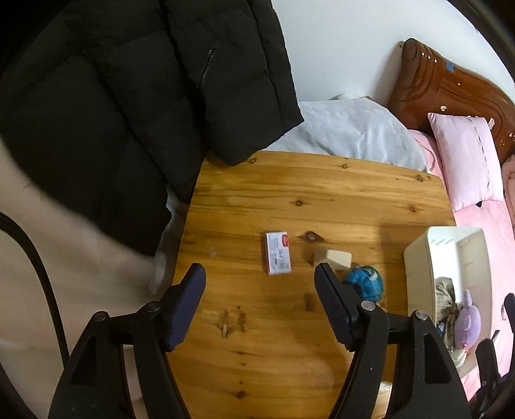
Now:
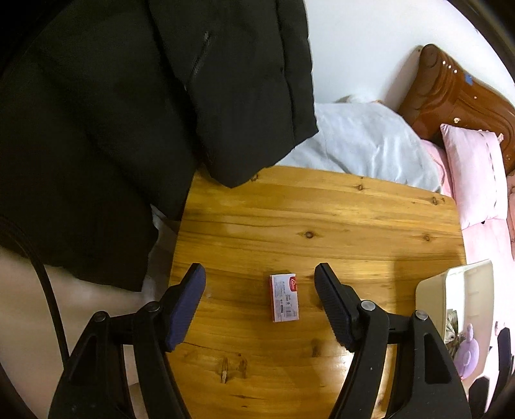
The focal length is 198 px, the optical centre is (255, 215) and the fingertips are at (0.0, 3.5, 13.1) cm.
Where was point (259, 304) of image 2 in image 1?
[256, 260]
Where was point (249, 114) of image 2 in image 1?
[244, 106]
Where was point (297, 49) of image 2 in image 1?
[276, 56]
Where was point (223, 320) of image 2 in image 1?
[224, 275]
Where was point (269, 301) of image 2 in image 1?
[265, 257]
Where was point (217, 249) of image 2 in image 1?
[221, 216]
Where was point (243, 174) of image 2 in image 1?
[242, 155]
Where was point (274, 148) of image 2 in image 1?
[266, 133]
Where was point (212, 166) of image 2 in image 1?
[217, 148]
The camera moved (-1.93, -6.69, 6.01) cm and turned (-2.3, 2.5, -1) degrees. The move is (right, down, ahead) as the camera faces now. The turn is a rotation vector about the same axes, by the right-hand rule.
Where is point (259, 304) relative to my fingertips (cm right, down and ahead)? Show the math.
Match in image 1: (256, 260)
Lens distortion: too large to triangulate
Depth ≈ 26.5 cm
Right of the camera ≈ 0.5 cm
Down from the camera ≈ 12.8 cm
Offset = (right, down, depth) − fingertips = (0.5, 12.8, 26.5) − (0.0, 3.5, 13.1) = (0.5, 9.3, 13.4) cm
Is that point where the fingertips would close? no
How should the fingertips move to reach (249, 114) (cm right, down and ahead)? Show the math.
Match in image 1: (244, 106)
Lens distortion: too large to triangulate
Depth ≈ 20.2 cm
Right of the camera ≈ -0.7 cm
Down from the camera ≈ -11.4 cm
Offset = (right, down, depth) − fingertips = (-0.7, -11.4, 20.2) − (0.0, 3.5, 13.1) = (-0.7, -14.9, 7.1) cm
Is that point where the fingertips would close? no
